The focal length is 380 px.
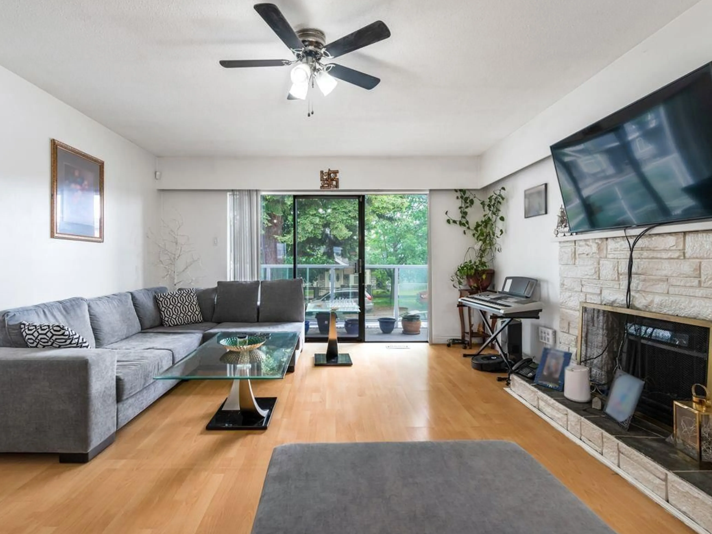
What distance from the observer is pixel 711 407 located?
6.33 ft

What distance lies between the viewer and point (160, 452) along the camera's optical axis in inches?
87.1

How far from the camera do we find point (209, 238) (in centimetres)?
503

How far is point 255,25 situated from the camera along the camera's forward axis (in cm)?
216

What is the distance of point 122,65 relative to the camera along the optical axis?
255 cm

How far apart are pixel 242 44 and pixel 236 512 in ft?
8.61

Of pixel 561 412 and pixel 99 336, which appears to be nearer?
pixel 561 412

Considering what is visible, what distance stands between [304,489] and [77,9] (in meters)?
2.60

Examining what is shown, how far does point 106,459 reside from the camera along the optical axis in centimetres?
213

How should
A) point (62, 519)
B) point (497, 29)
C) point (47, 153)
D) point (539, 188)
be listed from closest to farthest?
point (62, 519) → point (497, 29) → point (47, 153) → point (539, 188)

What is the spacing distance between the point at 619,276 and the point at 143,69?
142 inches

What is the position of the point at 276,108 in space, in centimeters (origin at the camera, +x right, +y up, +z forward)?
(-72, 142, 333)

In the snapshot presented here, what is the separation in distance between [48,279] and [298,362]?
2.43 m

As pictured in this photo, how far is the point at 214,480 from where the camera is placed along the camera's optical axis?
6.39 feet

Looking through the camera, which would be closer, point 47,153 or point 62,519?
point 62,519

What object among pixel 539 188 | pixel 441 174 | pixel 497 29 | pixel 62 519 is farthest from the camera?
pixel 441 174

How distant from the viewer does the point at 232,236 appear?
16.6 feet

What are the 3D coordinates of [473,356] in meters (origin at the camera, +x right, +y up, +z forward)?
(1.29, -0.99, 4.26)

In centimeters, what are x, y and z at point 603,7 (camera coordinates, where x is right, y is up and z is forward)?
(131, 139, 209)

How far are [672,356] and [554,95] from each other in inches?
85.5

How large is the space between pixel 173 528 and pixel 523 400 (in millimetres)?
2616

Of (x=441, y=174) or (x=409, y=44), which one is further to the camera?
(x=441, y=174)

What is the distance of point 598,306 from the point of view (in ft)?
9.19
